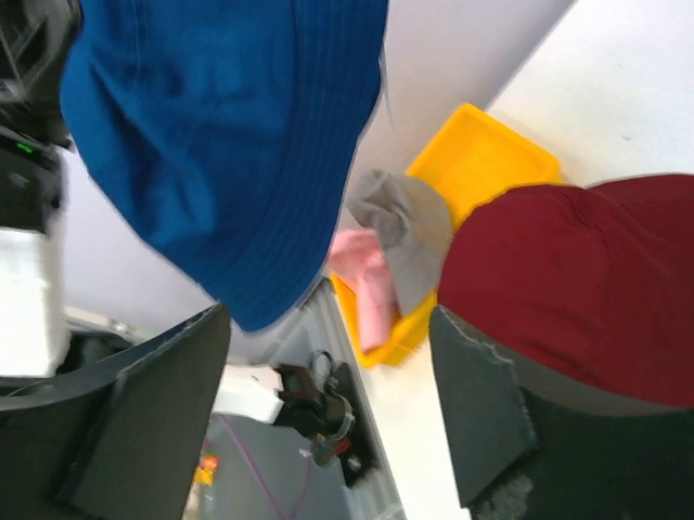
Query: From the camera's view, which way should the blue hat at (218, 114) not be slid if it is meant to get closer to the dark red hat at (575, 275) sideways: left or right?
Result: left
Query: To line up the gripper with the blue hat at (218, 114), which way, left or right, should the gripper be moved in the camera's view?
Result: left
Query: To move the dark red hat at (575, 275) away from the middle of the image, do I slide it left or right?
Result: right
